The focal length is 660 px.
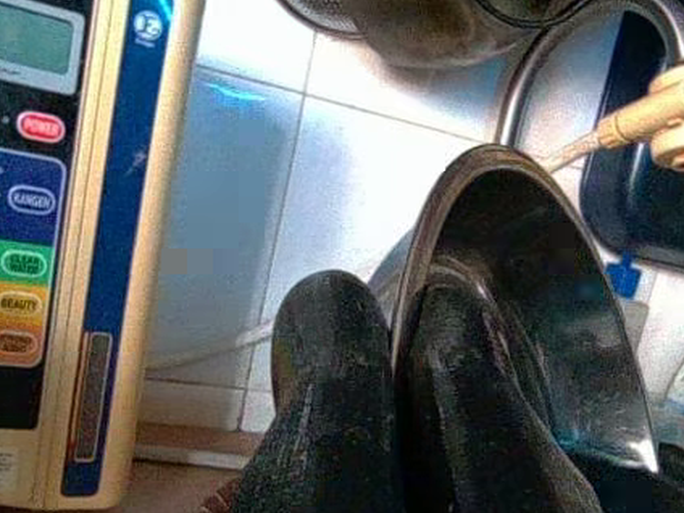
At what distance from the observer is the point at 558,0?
0.448 meters

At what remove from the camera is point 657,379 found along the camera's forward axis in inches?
26.13

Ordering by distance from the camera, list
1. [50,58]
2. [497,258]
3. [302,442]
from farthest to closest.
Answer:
[50,58], [497,258], [302,442]

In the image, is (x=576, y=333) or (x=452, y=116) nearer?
(x=576, y=333)

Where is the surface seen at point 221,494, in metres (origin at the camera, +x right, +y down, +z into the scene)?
(-0.080, 0.158, 0.422)

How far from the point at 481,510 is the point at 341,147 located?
480 millimetres

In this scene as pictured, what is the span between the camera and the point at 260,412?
524mm

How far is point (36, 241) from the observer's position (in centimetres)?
30.0

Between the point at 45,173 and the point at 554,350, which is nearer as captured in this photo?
the point at 554,350

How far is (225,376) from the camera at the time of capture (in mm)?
511

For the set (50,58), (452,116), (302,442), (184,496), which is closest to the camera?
(302,442)

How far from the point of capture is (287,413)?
6.8cm

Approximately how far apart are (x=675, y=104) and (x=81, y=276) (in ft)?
1.113

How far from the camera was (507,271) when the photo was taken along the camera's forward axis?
21.1 cm

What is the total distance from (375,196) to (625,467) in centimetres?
34.8

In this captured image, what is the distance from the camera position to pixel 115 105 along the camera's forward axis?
1.001 feet

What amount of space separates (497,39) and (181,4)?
23.4 cm

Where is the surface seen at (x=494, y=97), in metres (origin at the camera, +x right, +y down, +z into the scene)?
(0.130, -0.135, 0.564)

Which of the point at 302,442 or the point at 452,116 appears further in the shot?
the point at 452,116

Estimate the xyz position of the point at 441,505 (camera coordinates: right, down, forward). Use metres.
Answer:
(0.010, 0.025, 0.063)

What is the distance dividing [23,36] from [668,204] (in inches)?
20.27

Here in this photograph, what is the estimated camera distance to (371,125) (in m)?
0.534

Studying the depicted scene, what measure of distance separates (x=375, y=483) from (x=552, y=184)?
154mm
